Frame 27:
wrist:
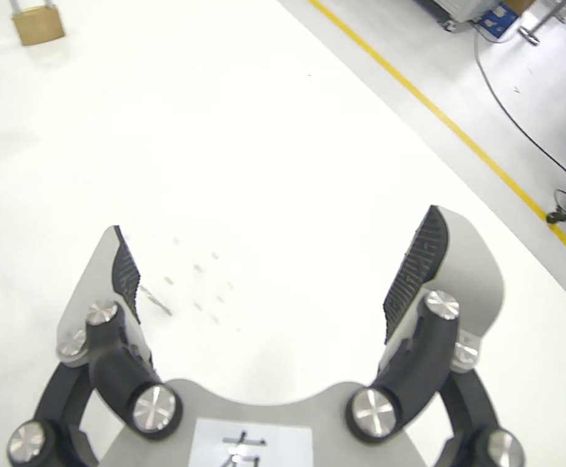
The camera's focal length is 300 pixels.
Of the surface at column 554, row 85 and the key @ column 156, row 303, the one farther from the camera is the surface at column 554, row 85.
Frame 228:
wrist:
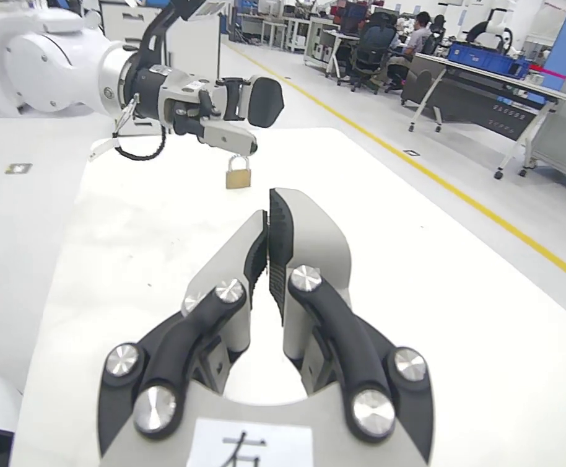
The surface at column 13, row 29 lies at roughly 8 inches from the camera.
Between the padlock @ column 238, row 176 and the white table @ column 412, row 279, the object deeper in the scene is the padlock.
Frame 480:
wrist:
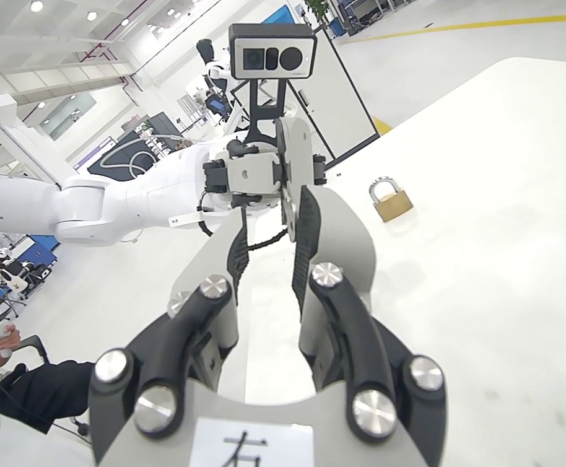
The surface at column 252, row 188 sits 9 inches from the camera.
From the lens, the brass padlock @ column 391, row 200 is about 16 inches away.
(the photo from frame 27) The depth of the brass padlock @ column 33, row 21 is 9 inches.
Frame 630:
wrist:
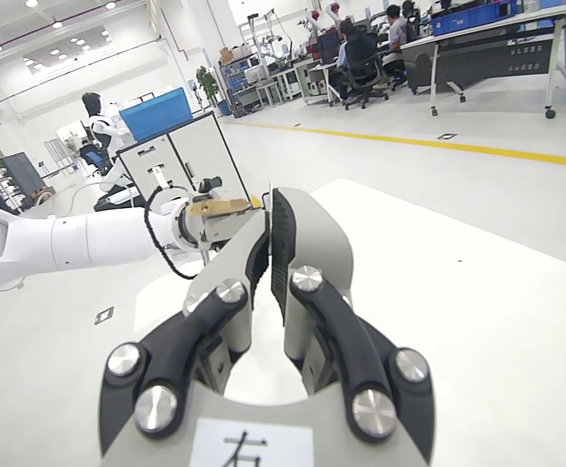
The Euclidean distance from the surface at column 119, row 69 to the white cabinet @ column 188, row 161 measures 215 inches.
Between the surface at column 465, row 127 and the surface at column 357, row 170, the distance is 37 inches.
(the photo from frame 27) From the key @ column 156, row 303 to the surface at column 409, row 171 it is 13 inches.
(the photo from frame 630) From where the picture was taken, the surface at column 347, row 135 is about 134 inches away.
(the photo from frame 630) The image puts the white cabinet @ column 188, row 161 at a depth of 87 inches.
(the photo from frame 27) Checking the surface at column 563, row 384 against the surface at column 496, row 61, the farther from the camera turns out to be the surface at column 496, row 61.
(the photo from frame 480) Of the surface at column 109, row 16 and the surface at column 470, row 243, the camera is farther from the surface at column 109, row 16.
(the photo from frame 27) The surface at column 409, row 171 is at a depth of 14 inches.
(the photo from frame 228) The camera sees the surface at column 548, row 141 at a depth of 101 inches.
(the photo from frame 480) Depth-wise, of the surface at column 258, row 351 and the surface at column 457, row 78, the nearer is the surface at column 258, row 351.
